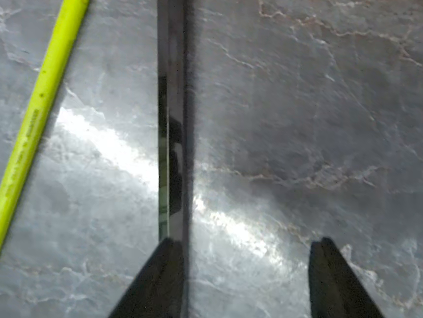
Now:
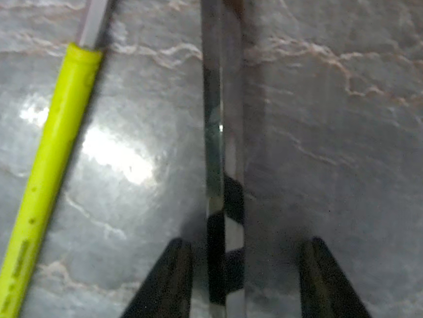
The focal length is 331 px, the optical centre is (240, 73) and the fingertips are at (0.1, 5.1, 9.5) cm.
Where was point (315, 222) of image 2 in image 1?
[238, 111]
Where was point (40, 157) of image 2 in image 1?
[50, 49]
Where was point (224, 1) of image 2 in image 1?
out of view
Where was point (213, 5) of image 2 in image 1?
out of view
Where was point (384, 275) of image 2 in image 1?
[291, 156]
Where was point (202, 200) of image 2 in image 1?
[156, 87]
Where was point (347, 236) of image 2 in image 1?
[262, 123]
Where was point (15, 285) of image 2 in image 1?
[27, 143]
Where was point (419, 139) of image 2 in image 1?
[312, 50]
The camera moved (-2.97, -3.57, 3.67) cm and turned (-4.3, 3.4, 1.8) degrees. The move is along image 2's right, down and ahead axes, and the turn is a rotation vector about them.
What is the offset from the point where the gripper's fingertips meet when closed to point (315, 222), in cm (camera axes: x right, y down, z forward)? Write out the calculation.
In image 1: (238, 111)
Lens distortion: small
Without the rotation = (238, 111) rotated by (4.3, -3.4, -1.8) degrees = (219, 86)
Disparity in y = 86 - 222 = -136 px
Pixels from centre = 86 - 73 = 13 px
Depth = (focal length * move down - pixels from centre * move ahead) / disparity = (331 * (-3.57) - 13 * 3.67) / (-136) = (-1181.67 - 47.71) / (-136) = -1229.38 / (-136) = 9.0 cm
Right of the camera ≈ 2.0 cm
Down from the camera ≈ 3.8 cm
From the fingertips = (right, down, depth) - fingertips = (2.0, 3.8, 9.0) - (0.1, 5.1, 9.5) = (1.9, -1.3, -0.5) cm
Between the fingers? maybe
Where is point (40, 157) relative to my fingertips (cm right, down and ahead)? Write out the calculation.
In image 1: (50, 49)
Lens distortion: small
Without the rotation = (50, 49) rotated by (4.3, -3.4, -1.8) degrees = (20, 29)
Disparity in y = 29 - 157 = -128 px
Pixels from centre = 29 - 73 = -44 px
Depth = (focal length * move down - pixels from centre * move ahead) / disparity = (331 * (-3.57) - (-44) * 3.67) / (-128) = (-1181.67 - (-161.48)) / (-128) = -1020.19 / (-128) = 8.0 cm
Right of the camera = (x - centre x) * depth / focal length = (40 - 240) * 8.0 / 331 = -4.8 cm
Down from the camera = (y - centre y) * depth / focal length = (157 - 73) * 8.0 / 331 = 2.0 cm
From the fingertips = (right, down, depth) - fingertips = (-4.8, 2.0, 8.0) - (0.1, 5.1, 9.5) = (-4.9, -3.1, -1.5) cm
Between the fingers? no
